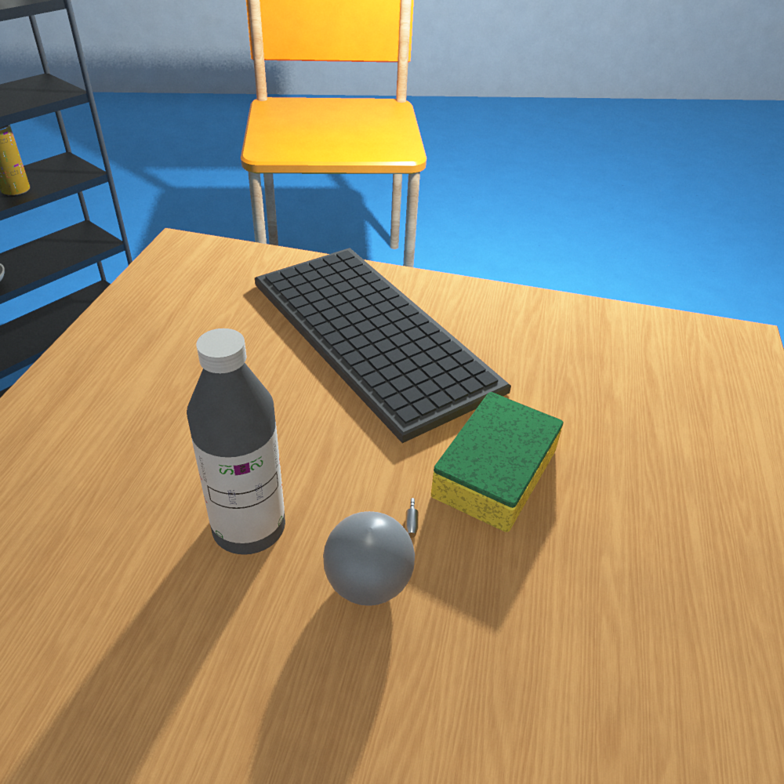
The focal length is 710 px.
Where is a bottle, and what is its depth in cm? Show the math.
Pixel: (236, 447)
Endpoints: (193, 449), (276, 432)
Size in pixels = √((276 - 193)² + (449 - 432)²) = 85 px
True size ≈ 5.7 cm
Distance = focal length × true size / size in pixels = 710 × 5.7 / 85 = 47.6 cm
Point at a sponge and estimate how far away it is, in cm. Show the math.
Pixel: (496, 460)
Endpoints: (457, 436), (537, 481)
Size in pixels = √((537 - 457)² + (481 - 436)²) = 92 px
True size ≈ 7.7 cm
Distance = focal length × true size / size in pixels = 710 × 7.7 / 92 = 59.4 cm
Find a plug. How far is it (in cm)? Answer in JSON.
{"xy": [411, 520], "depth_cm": 57.3}
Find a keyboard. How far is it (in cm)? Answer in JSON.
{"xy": [381, 343], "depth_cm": 73.3}
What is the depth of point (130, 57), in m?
3.08
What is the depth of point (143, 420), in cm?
66.0
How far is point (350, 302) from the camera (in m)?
0.79
